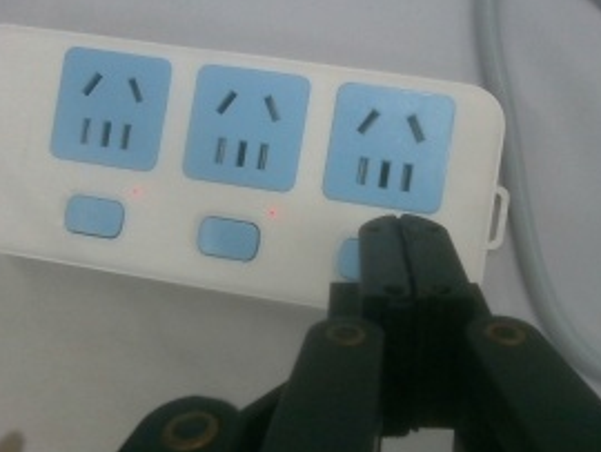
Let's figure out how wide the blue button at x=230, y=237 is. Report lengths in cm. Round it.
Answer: 1 centimeter
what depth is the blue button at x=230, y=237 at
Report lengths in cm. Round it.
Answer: 14 centimeters
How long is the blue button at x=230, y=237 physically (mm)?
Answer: 18 millimeters
